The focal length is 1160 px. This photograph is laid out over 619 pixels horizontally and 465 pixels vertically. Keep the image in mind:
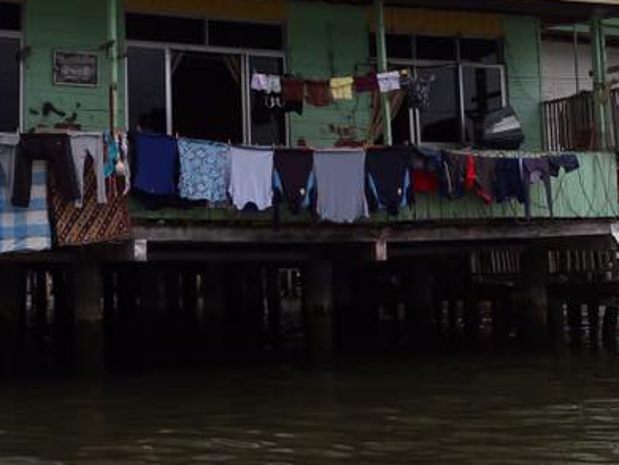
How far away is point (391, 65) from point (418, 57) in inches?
19.5

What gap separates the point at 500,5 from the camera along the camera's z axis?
16177 mm

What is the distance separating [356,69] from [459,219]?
2.51 metres

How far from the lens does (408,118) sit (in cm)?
1625

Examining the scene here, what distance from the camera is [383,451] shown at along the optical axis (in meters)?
8.79

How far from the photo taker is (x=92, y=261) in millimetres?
13516

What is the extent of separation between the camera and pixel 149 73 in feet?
47.3

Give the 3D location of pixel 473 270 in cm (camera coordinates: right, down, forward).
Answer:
(288, 65, 2129)

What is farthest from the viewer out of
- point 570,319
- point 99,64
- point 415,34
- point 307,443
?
point 570,319

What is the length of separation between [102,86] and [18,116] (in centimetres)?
115

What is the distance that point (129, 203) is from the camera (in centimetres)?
1281

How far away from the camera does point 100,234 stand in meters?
12.4

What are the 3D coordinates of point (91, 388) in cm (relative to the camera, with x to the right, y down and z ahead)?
(-239, 170, 1263)

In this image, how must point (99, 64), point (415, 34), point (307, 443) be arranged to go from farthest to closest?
point (415, 34)
point (99, 64)
point (307, 443)

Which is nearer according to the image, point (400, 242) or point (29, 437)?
point (29, 437)

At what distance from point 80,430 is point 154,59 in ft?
20.2

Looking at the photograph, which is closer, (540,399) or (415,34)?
(540,399)

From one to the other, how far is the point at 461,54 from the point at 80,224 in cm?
694

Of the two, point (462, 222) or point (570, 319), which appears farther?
point (570, 319)

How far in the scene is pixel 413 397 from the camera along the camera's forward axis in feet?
39.3

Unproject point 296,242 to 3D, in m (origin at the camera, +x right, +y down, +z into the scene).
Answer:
(-0.18, 0.11, 14.69)

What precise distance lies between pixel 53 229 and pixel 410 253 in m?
5.98

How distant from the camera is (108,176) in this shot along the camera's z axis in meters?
12.3
